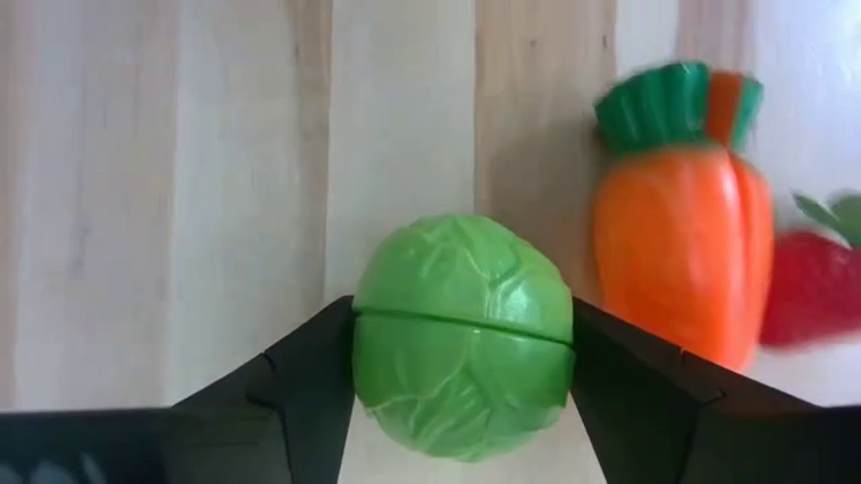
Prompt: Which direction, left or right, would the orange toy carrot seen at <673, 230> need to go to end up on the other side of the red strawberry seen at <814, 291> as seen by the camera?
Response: Right.

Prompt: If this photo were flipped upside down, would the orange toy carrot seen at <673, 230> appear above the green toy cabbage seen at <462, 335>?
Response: No.

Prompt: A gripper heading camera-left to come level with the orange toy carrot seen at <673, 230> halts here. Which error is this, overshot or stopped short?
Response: Overshot.

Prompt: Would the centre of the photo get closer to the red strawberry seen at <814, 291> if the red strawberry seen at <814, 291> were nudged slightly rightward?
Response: No.

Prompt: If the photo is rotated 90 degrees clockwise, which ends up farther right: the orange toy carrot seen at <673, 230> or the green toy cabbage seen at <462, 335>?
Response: The orange toy carrot.

